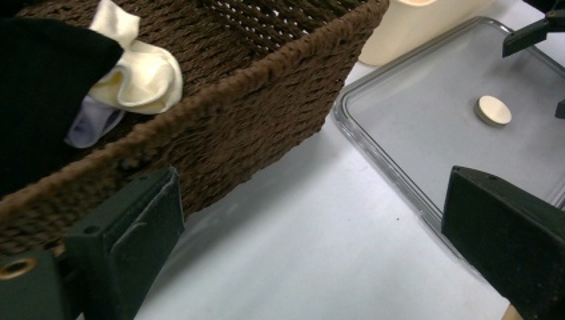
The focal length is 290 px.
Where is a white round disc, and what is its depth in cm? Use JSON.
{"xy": [493, 111], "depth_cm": 28.6}
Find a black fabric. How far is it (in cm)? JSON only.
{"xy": [57, 56], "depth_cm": 15.8}
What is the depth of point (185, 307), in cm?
17.2
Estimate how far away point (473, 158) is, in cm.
26.4
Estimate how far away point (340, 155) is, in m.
0.241
